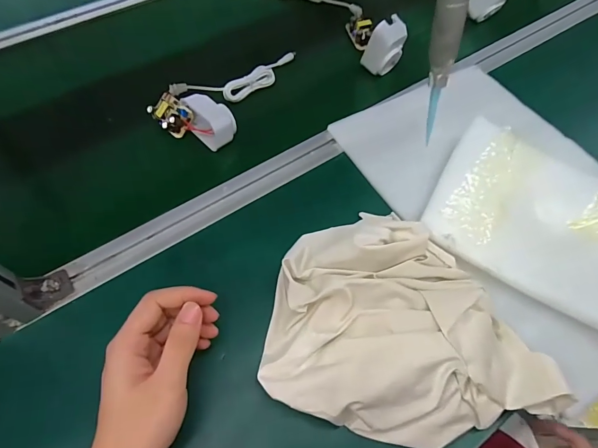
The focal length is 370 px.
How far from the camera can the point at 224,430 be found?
300mm

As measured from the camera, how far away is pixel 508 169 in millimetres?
417

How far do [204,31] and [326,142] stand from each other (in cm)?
39.8

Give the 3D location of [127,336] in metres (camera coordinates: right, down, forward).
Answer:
(-0.122, 0.080, 0.253)

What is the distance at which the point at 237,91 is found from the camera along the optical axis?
1.589 ft

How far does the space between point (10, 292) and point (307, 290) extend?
0.817ft

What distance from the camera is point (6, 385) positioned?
13.59 inches

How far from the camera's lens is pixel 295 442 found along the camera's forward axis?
302 mm

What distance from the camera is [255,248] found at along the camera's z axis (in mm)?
404

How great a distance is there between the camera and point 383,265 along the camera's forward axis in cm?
33.8

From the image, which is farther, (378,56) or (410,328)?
(378,56)

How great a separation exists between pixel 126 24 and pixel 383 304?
655 millimetres

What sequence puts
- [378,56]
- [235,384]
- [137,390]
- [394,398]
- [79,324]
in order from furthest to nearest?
[378,56] → [79,324] → [235,384] → [394,398] → [137,390]

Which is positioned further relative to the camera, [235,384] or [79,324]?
[79,324]

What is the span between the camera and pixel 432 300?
30.9 centimetres

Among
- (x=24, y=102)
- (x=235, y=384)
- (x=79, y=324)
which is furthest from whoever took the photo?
(x=24, y=102)

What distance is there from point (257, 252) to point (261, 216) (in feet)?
0.137

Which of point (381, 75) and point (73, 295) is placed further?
point (381, 75)

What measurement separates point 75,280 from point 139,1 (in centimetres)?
52.6

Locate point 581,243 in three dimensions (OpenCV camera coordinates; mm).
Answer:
(285, 20, 387)

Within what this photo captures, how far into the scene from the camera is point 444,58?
336 mm

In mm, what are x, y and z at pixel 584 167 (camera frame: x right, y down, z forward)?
(326, -65, 438)

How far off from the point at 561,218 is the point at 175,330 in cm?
40.1
